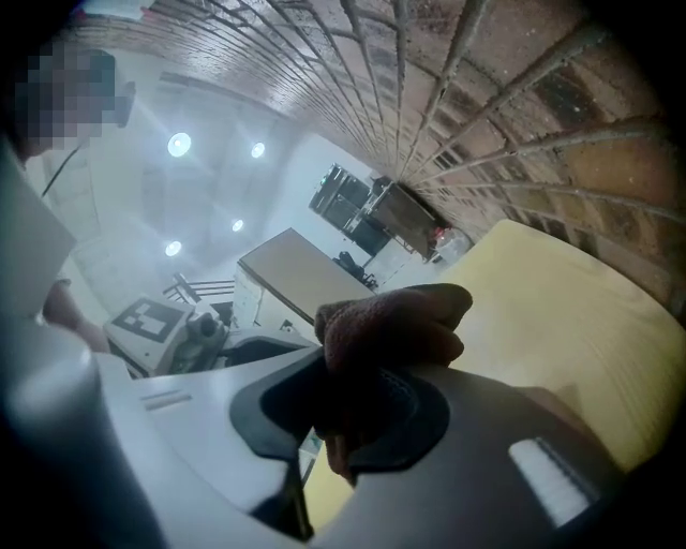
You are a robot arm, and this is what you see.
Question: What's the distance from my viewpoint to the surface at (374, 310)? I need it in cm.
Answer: 8.4 centimetres.

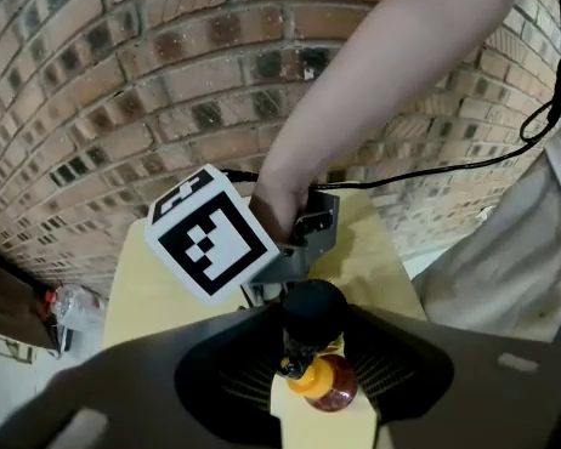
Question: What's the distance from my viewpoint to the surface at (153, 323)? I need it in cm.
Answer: 28.6 centimetres.

